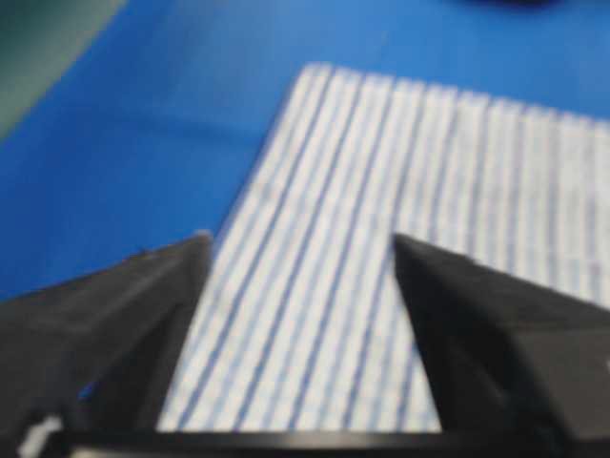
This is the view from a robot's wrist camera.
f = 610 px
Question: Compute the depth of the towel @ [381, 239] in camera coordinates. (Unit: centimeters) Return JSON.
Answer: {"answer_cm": 40.7}

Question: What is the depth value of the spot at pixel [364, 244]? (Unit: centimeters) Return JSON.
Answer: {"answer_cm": 40.5}

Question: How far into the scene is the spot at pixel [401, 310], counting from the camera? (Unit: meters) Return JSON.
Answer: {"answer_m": 0.373}

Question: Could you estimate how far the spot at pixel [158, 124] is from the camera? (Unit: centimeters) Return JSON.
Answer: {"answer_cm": 48.8}

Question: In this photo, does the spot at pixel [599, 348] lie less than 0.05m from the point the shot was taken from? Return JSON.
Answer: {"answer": false}

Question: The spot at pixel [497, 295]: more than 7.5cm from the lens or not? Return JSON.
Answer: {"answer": true}

